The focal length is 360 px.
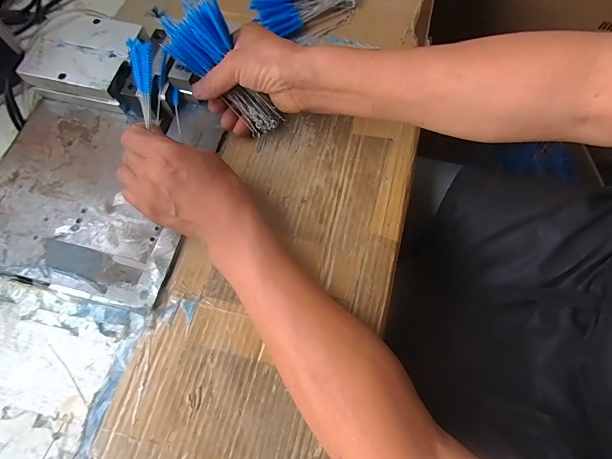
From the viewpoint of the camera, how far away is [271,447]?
30.0 cm

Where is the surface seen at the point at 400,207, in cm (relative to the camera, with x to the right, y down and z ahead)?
(10.0, -2.4, 37.5)

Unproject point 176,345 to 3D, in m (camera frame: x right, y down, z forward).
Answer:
(-0.118, 0.106, 0.330)

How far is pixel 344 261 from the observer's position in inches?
14.00

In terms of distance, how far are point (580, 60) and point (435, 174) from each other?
0.211 metres

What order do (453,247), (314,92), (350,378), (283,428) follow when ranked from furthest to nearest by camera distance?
(453,247)
(314,92)
(283,428)
(350,378)

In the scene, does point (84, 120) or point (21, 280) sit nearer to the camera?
point (21, 280)

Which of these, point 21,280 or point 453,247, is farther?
point 453,247

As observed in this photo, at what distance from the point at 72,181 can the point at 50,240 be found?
0.223 feet

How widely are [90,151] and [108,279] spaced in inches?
6.08

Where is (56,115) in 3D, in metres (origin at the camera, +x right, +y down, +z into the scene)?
(-0.291, -0.134, 0.424)

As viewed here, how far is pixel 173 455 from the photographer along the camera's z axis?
11.79 inches

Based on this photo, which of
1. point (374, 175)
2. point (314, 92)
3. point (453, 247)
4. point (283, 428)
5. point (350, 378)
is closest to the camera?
point (350, 378)

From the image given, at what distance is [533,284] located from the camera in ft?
1.351

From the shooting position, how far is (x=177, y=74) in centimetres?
38.6

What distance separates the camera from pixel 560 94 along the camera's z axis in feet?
0.882

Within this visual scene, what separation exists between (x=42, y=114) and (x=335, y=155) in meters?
0.348

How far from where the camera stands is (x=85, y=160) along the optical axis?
401 millimetres

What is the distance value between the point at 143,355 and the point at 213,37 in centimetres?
30.5

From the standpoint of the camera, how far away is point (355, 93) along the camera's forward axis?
1.073ft

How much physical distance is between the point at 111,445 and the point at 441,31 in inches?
35.46

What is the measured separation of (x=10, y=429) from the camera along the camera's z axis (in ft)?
1.041
